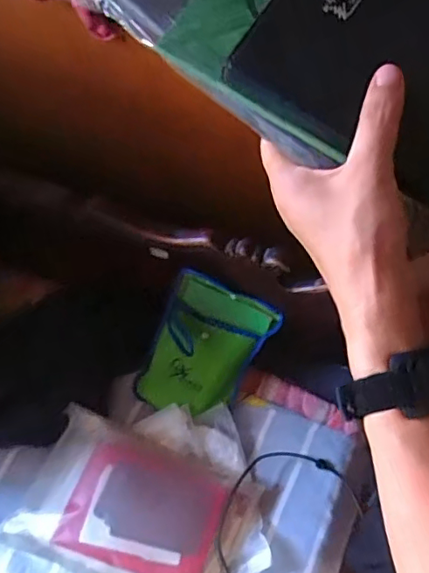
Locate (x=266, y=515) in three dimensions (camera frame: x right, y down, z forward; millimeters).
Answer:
(83, 344, 803)

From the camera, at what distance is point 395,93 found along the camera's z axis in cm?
30.2

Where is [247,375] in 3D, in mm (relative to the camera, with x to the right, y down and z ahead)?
(61, 148, 893)

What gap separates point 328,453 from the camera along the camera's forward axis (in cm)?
84.8

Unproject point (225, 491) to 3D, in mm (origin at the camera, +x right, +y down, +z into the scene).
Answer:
(22, 306, 810)

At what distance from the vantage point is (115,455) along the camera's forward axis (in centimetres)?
83.7

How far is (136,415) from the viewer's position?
35.91 inches

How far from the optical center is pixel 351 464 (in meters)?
0.845

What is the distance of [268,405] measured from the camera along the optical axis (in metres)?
0.896

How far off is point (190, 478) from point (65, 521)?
0.593 feet

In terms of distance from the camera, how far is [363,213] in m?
0.298

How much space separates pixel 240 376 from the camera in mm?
885

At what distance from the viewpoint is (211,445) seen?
86.7 centimetres
